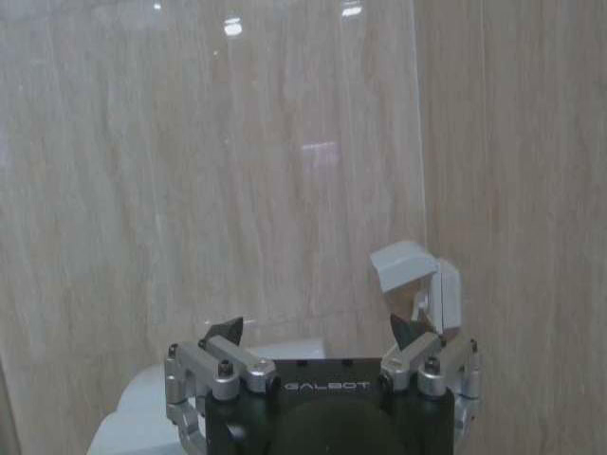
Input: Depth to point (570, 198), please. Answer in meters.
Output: It's roughly 0.33 meters from the lens.
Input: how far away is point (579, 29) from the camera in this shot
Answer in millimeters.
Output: Estimated at 308 millimeters.
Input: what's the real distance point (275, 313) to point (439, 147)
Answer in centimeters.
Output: Around 45 centimeters.
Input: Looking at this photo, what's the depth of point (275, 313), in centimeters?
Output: That's 74 centimeters.
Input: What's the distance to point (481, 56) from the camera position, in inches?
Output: Looks like 18 inches.
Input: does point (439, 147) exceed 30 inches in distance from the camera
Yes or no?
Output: no
